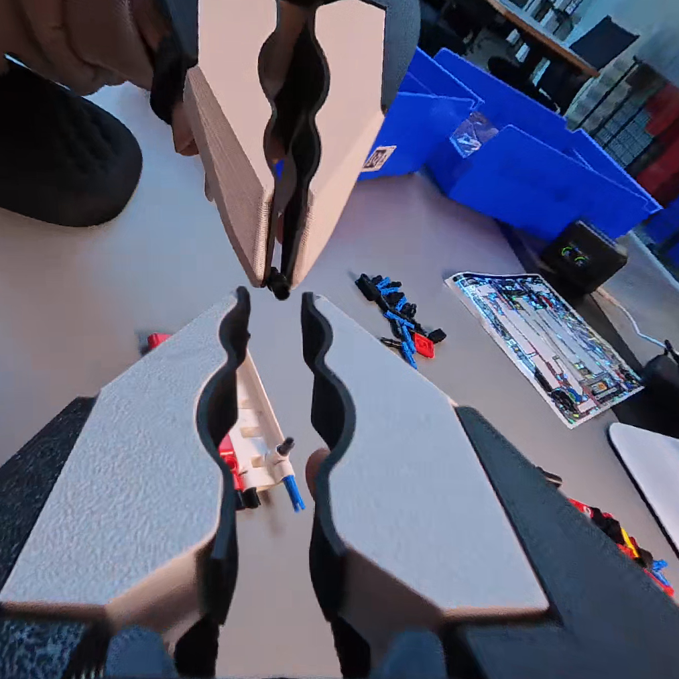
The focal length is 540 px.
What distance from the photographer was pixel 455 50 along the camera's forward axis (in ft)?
11.933

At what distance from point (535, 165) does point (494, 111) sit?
0.694ft

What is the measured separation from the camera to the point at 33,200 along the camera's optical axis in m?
0.275

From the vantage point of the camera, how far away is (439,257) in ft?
1.757

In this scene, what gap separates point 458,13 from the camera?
3.550 metres

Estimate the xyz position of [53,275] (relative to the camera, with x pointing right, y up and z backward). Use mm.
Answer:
(-148, 33, -262)

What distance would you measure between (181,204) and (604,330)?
1.610ft

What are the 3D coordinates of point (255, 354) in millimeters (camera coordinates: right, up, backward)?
(-51, -9, -305)

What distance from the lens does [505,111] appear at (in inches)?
31.92

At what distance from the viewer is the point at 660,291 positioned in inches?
153.32

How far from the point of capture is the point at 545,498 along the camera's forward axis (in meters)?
0.081

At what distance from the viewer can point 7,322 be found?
0.229m

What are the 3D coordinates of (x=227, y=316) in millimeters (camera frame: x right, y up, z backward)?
(-26, 5, -118)

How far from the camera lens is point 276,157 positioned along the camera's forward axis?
0.211 meters
